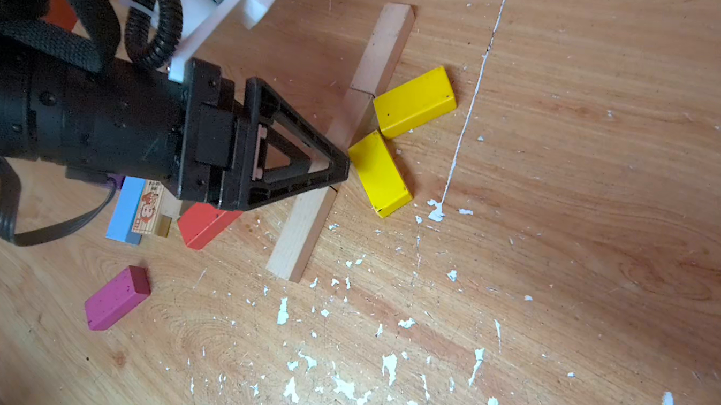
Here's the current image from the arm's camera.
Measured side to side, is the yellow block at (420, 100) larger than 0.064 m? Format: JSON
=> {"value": false}
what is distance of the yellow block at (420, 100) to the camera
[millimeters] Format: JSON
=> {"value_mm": 271}
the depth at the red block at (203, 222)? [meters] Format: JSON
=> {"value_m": 0.313}
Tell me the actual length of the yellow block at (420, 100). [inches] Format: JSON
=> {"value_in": 2.3}
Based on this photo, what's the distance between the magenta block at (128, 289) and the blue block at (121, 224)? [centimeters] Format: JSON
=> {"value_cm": 6.6}
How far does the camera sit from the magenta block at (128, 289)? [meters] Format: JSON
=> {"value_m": 0.325}
